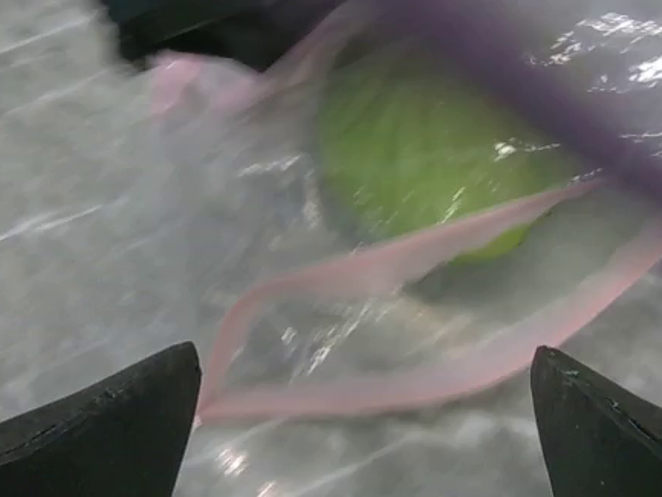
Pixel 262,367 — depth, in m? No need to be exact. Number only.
0.26
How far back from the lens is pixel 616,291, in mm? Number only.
240
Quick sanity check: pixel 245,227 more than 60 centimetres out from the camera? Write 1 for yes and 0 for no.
0
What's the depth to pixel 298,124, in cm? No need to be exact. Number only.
29
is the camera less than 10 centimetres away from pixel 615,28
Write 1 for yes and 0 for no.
0
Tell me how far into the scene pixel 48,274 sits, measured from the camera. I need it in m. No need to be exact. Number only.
0.29
